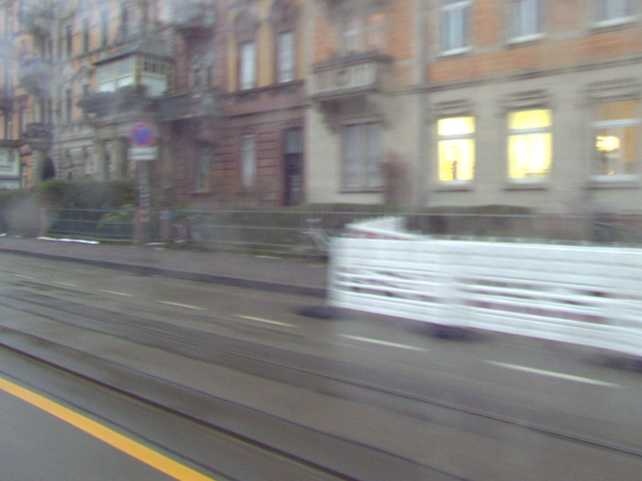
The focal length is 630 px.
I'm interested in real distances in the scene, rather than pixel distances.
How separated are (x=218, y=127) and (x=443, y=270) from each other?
2107 centimetres

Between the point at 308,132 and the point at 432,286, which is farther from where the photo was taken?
the point at 308,132

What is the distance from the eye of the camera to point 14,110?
43450mm

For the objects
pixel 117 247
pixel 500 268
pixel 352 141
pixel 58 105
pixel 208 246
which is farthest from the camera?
pixel 58 105

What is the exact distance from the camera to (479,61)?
18.4 metres

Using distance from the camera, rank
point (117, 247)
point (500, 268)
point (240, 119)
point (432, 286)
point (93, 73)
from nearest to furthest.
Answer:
point (500, 268)
point (432, 286)
point (117, 247)
point (240, 119)
point (93, 73)

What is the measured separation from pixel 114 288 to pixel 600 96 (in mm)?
12698

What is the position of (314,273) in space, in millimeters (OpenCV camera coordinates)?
(-128, 649, 12794)

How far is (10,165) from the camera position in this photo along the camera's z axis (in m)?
34.6

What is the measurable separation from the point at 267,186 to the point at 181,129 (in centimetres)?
993

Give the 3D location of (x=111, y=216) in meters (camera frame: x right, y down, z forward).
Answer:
(-8.12, -0.95, 25.14)

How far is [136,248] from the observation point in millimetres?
19212

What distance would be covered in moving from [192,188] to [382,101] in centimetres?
1205

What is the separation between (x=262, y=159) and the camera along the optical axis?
2552 cm

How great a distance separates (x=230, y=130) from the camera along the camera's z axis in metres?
27.0

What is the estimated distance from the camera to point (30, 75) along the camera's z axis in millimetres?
38431

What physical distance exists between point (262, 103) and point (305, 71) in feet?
8.60

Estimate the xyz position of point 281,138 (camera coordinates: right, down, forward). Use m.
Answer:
(-1.54, -3.91, 24.77)

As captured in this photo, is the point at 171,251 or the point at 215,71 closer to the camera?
the point at 171,251

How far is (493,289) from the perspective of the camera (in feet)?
23.3

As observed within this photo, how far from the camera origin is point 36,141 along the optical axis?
38918 mm

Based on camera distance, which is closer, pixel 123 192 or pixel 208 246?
pixel 208 246

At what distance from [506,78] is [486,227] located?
536 centimetres
